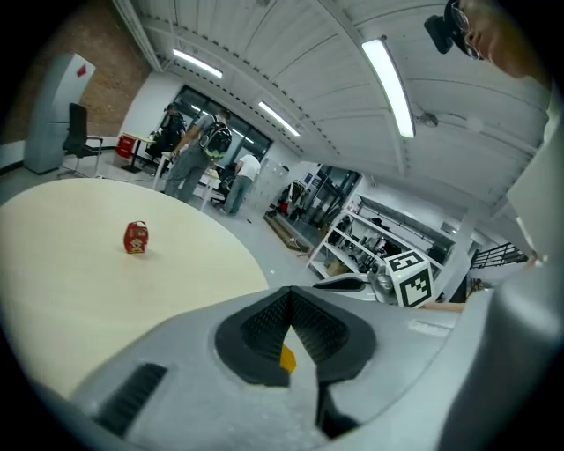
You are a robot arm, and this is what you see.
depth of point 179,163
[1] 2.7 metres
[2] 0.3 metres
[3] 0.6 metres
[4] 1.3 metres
[4] 1.3 metres
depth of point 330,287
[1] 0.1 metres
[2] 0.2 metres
[2] 0.2 metres
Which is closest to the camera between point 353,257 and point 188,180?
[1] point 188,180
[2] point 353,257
[1] point 188,180
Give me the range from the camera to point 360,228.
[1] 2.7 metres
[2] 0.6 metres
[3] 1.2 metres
[1] 2.7 metres
